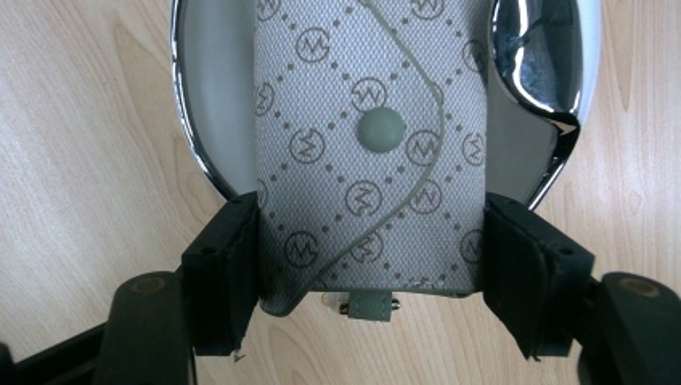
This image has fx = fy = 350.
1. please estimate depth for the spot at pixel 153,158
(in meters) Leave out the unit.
0.178
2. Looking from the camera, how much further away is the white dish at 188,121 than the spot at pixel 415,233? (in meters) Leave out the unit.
0.030
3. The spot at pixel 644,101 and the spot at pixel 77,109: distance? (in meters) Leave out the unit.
0.346
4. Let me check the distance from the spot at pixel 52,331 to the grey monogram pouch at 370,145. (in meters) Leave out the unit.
0.213
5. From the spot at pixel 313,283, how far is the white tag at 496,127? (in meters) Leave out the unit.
White tag not visible.
